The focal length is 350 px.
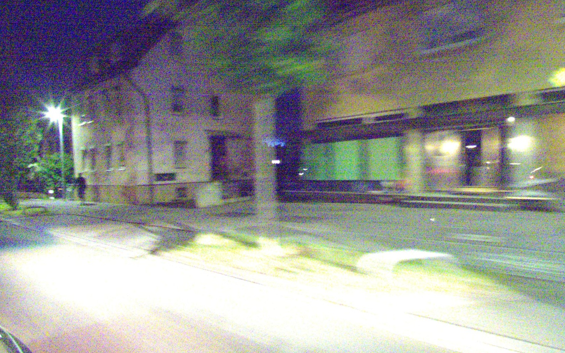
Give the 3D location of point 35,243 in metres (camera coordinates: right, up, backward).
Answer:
(-6.44, -1.70, -9.37)

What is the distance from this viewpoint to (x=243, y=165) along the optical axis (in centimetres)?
2350

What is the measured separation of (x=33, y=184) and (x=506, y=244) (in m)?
37.1

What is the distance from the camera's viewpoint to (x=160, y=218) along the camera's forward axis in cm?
1282

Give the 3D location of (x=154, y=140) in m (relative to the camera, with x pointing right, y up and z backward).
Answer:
(-6.82, 1.89, -19.01)

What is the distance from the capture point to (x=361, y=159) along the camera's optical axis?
1269cm

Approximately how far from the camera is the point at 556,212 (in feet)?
28.3

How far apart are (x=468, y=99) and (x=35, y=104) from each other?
21825 mm

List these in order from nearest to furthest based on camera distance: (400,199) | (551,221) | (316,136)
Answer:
(551,221) → (400,199) → (316,136)

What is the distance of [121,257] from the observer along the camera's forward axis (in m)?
19.1

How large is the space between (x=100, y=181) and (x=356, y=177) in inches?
642

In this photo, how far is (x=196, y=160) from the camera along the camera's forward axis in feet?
68.6

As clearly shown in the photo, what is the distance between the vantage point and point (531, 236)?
245 inches

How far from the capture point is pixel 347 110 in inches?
530

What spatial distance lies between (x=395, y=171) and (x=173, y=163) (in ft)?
41.9

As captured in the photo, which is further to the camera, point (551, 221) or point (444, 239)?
point (551, 221)

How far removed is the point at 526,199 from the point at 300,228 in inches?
241

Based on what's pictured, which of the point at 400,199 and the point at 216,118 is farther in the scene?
the point at 216,118

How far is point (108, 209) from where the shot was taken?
17.7 meters

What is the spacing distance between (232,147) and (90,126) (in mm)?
8792

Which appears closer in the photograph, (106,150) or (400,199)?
(400,199)

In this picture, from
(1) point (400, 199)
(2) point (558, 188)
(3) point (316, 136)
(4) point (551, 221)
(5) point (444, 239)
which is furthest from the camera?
(3) point (316, 136)

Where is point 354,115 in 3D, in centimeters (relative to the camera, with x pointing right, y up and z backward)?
(275, 228, -1328)
